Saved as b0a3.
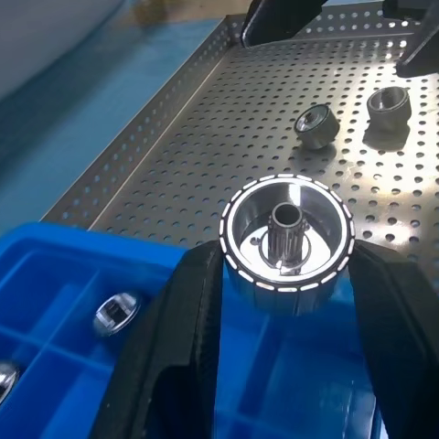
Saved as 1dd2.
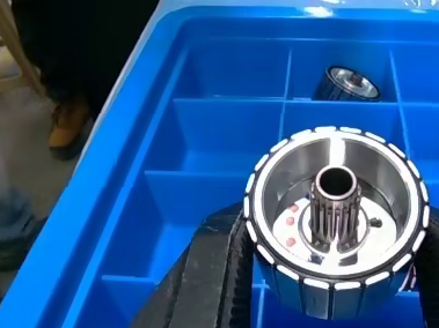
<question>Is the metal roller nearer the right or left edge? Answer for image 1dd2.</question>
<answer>Right.</answer>
